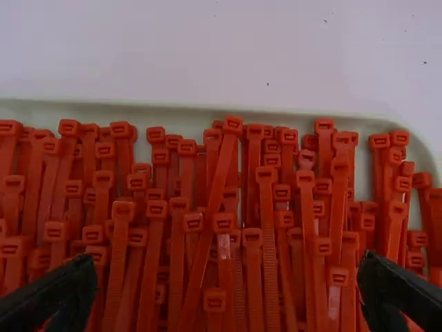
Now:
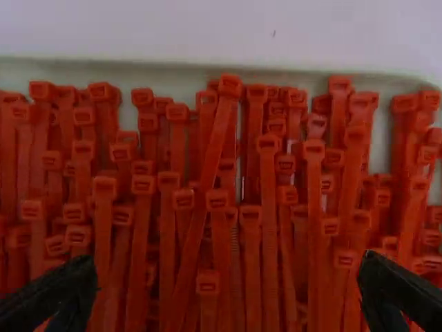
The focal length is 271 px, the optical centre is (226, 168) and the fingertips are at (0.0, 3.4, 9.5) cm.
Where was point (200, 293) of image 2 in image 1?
[207, 310]
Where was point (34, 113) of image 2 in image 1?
[61, 147]
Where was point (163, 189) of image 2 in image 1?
[174, 213]
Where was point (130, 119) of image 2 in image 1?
[144, 154]
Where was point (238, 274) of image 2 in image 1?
[242, 293]
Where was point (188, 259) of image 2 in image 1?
[196, 277]
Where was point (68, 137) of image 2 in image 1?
[89, 168]
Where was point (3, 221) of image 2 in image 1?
[26, 241]
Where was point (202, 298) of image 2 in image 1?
[209, 315]
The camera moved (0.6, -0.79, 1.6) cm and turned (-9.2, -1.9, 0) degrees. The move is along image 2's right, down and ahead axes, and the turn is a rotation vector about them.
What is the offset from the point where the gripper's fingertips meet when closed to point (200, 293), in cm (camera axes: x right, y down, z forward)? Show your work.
Match in image 1: (207, 310)
Lens distortion: small
Corrected for the turn = (207, 310) rotated by (9.2, 1.9, 0) degrees = (217, 258)
Parallax in y = 258 − 293 = -35 px
Pixels from centre = 258 − 168 = 90 px
Depth = (focal length × move down − pixels from centre × move ahead) / parallax = (271 × (-0.79) − 90 × 1.6) / (-35) = (-214.09 − 144) / (-35) = -358.09 / (-35) = 10.2 cm
Right of the camera = (x − centre x) × depth / focal length = (200 − 226) × 10.2 / 271 = -1.0 cm
Down from the camera = (y − centre y) × depth / focal length = (293 − 168) × 10.2 / 271 = 4.7 cm
Offset = (right, down, depth) − fingertips = (-1.0, 4.7, 10.2) − (0.0, 3.4, 9.5) = (-1.0, 1.3, 0.7) cm
Would the fingertips close on that exact spot? maybe
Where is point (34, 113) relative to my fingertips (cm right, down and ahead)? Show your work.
Match in image 1: (61, 147)
Lens distortion: small
Corrected for the turn = (61, 147) rotated by (9.2, 1.9, 0) degrees = (69, 103)
Parallax in x = 69 − 34 = 35 px
Pixels from centre = 69 − 226 = -157 px
Depth = (focal length × move right − pixels from centre × move ahead) / parallax = (271 × 0.6 − (-157) × 1.6) / 35 = (162.6 − (-251.2)) / 35 = 413.8 / 35 = 11.8 cm
Right of the camera = (x − centre x) × depth / focal length = (34 − 226) × 11.8 / 271 = -8.4 cm
Down from the camera = (y − centre y) × depth / focal length = (113 − 168) × 11.8 / 271 = -2.4 cm
Offset = (right, down, depth) − fingertips = (-8.4, -2.4, 11.8) − (0.0, 3.4, 9.5) = (-8.4, -5.8, 2.3) cm
Would the fingertips close on that exact spot? no
